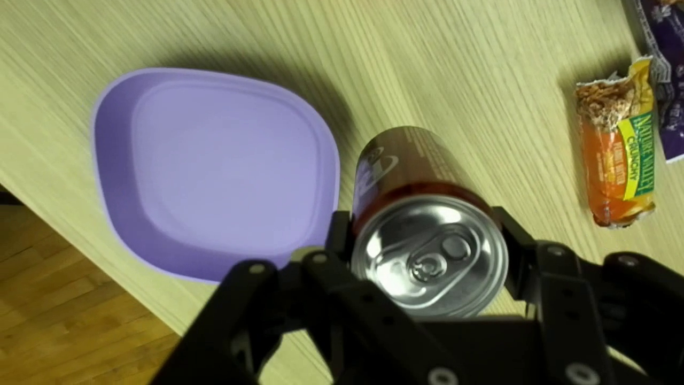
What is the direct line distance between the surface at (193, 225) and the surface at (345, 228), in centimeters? 24.0
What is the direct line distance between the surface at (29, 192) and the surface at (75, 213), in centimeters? 4.0
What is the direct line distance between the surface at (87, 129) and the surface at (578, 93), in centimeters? 37.1
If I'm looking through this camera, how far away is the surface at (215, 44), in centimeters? 27.7
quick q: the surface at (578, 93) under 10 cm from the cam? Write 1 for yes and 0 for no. 0
